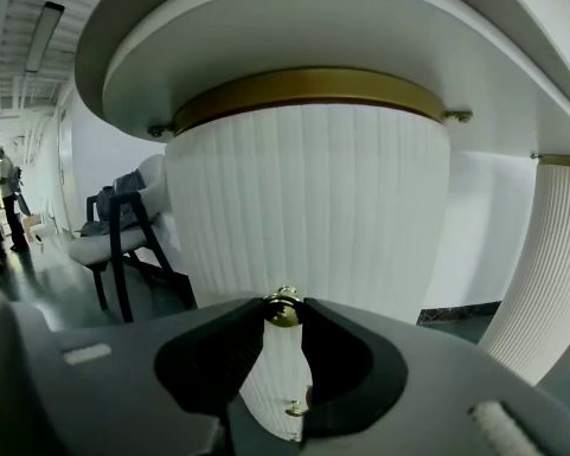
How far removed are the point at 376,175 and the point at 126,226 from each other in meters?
1.04

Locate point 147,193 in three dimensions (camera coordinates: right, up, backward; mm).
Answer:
(-531, 123, -580)

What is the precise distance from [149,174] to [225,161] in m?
0.95

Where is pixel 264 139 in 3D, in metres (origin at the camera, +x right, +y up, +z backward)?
(-0.012, 0.053, -0.098)

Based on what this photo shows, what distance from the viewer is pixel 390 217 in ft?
0.35

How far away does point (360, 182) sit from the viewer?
0.332ft

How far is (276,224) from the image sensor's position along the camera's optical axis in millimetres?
112

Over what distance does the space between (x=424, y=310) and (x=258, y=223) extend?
88.8 centimetres

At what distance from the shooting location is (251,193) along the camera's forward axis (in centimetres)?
10.9

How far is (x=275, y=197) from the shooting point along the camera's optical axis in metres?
0.11

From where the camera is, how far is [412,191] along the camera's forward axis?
10.4 centimetres

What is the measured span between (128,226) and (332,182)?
1.01 meters

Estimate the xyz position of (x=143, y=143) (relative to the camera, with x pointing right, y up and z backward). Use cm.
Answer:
(-79.5, 45.6, -77.9)

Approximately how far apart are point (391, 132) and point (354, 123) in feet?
0.08

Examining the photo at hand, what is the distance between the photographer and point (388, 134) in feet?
0.30

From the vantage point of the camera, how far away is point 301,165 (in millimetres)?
100

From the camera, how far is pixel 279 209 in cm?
10.9

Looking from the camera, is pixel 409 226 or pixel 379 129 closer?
pixel 379 129

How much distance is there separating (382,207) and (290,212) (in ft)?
0.19
